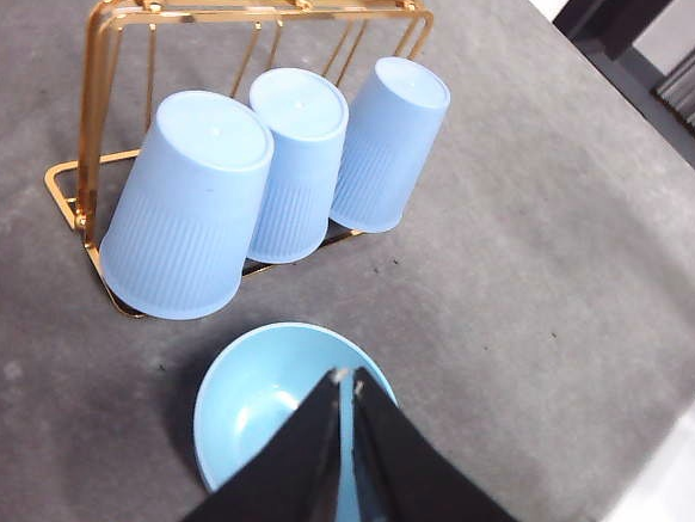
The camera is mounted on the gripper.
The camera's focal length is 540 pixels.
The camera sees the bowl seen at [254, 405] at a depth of 34 centimetres.
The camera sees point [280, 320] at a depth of 39 centimetres.
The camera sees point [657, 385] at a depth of 52 centimetres.
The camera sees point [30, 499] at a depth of 28 centimetres.
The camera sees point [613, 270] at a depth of 60 centimetres.
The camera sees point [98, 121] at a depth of 29 centimetres.
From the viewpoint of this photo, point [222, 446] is 31 centimetres away.
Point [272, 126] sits 28 centimetres from the camera.
